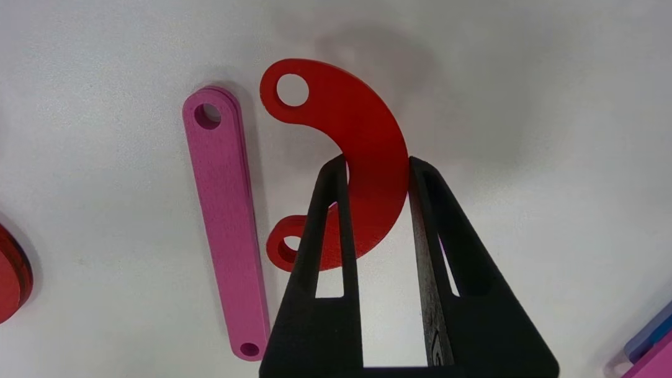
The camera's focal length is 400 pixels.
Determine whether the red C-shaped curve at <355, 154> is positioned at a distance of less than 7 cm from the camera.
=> no
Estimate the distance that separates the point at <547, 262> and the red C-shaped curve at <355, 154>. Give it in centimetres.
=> My estimate is 10.0 cm.
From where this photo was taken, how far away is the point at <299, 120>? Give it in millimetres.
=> About 123 mm from the camera.
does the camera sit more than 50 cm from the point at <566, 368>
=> no
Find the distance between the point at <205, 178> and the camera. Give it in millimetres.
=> Depth: 149 mm.
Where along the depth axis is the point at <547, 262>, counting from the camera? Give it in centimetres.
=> About 16.3 cm.
